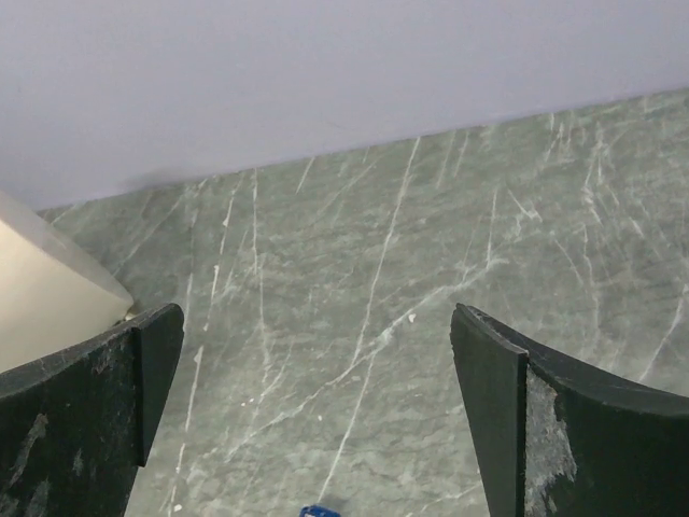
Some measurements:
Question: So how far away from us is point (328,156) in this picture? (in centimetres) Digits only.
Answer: 65.5

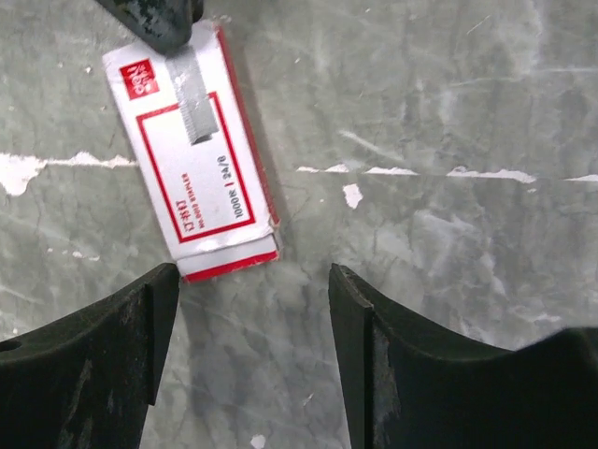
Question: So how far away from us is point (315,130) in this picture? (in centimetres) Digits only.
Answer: 14.1

